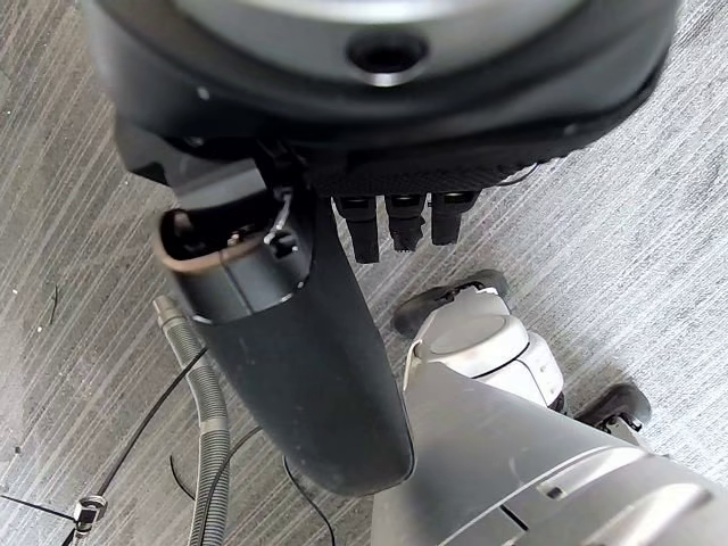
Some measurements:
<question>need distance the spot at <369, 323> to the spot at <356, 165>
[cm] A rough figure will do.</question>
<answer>4</answer>
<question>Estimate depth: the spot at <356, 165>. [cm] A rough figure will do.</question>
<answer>7</answer>
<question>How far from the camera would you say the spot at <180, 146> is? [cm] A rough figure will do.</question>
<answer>6</answer>
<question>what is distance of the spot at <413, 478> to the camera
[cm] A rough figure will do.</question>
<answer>15</answer>
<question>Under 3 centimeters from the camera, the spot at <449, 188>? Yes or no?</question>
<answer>no</answer>
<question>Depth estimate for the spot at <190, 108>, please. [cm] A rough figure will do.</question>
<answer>5</answer>
